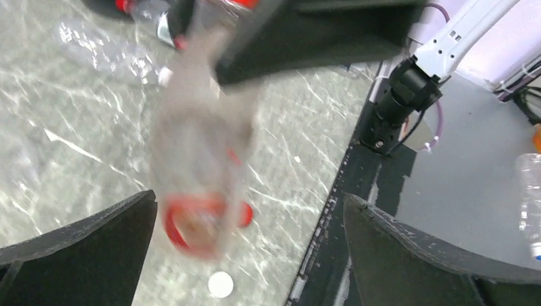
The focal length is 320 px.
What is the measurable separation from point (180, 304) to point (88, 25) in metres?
0.529

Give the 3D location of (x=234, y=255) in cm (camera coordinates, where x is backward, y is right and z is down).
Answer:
(-45.3, -5.1, 14.6)

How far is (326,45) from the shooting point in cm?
12.2

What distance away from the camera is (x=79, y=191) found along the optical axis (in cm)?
44.5

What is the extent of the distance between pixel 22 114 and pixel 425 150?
70.5cm

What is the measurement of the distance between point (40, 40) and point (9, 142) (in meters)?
0.212

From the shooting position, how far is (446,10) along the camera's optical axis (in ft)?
2.461

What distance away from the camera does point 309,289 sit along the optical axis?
45.3 centimetres

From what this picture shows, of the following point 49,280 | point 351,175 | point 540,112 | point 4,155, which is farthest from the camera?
point 540,112

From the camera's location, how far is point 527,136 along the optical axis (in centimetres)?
74.8

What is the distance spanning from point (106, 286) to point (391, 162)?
1.897 ft

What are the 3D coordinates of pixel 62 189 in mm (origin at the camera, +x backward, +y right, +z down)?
(-440, -291, 51)

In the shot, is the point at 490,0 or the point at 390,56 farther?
the point at 490,0

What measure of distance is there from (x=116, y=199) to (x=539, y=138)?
87.2 centimetres

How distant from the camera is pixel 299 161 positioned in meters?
0.562

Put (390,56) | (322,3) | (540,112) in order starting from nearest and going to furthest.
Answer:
1. (322,3)
2. (390,56)
3. (540,112)

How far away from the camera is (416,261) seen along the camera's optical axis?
7.9cm

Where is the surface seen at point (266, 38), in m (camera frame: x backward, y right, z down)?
(-0.107, -0.001, -0.037)

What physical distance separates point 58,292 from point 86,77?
560mm

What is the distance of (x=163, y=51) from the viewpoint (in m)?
0.615

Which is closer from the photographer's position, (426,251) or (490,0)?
(426,251)

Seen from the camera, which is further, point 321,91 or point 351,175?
point 321,91

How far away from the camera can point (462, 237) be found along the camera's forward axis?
1.844 ft
